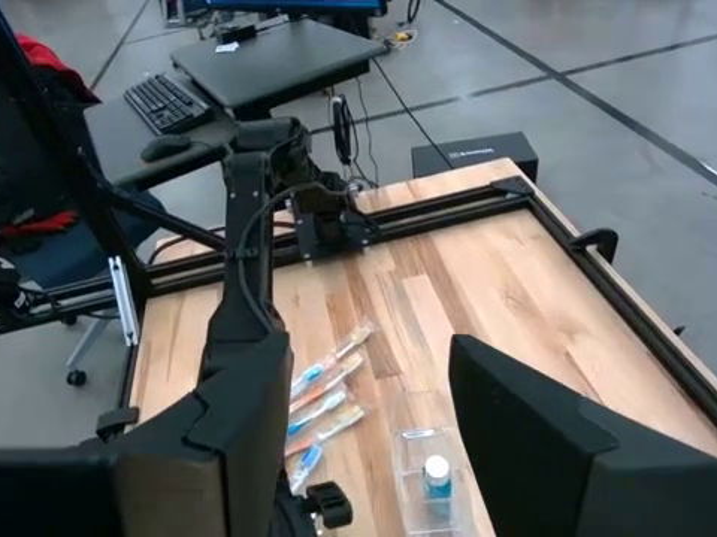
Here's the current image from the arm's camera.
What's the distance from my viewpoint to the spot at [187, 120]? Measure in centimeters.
Somewhere near 121.8 cm.
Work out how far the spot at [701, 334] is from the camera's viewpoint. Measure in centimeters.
Roughly 169.7 cm.
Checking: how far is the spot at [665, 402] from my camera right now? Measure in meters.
Somewhere near 0.609 m.
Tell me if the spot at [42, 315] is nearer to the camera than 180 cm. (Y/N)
Y
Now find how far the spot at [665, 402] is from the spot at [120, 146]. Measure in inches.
Approximately 49.2 in.
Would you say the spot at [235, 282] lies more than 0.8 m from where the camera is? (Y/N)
N
